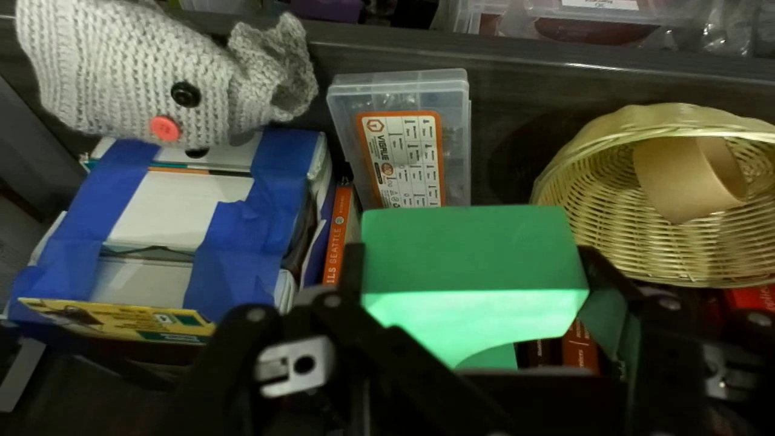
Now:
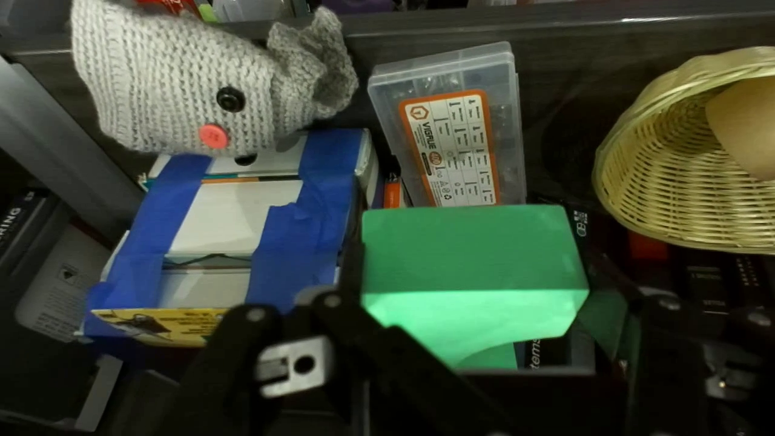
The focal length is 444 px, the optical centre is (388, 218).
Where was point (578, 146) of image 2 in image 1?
[521, 170]
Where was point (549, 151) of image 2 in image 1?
[494, 172]
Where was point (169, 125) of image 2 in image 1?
[117, 111]
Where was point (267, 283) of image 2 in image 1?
[209, 279]
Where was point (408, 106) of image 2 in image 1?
[365, 119]
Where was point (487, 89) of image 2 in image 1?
[441, 112]
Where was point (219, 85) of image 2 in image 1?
[174, 79]
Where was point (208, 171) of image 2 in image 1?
[156, 158]
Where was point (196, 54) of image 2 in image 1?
[152, 45]
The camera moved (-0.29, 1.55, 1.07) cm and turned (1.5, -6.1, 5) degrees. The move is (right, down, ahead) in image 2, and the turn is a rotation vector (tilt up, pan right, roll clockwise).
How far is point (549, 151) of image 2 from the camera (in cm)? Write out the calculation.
Same point in image 1: (494, 172)
Lens distortion: small
Corrected for the turn = (494, 172) rotated by (-1.5, 6.1, -5) degrees = (541, 171)
Shift in y = 171 - 151 = 20 px
Pixels from centre = 171 - 218 = -47 px
Depth = (focal length · move down - pixels from centre · move ahead) / shift = (444 · 1.55 - (-47) · 1.07) / 20 = (688.2 - (-50.29)) / 20 = 738.49 / 20 = 36.9 cm
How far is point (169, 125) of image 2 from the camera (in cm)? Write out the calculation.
Same point in image 1: (117, 111)
Lens distortion: small
Corrected for the turn = (117, 111) rotated by (-1.5, 6.1, -5) degrees = (172, 149)
Shift in y = 149 - 125 = 24 px
Pixels from centre = 149 - 218 = -69 px
Depth = (focal length · move down - pixels from centre · move ahead) / shift = (444 · 1.55 - (-69) · 1.07) / 24 = (688.2 - (-73.83)) / 24 = 762.03 / 24 = 31.8 cm
